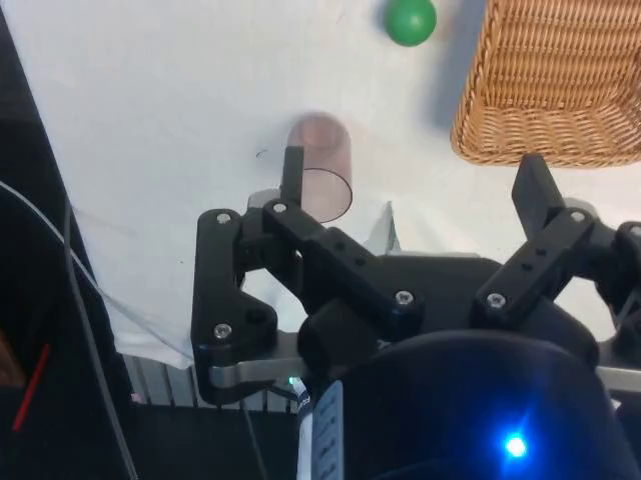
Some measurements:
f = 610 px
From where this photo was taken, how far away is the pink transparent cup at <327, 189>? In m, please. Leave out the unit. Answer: 0.56
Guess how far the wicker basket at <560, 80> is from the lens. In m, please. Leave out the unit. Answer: 0.56
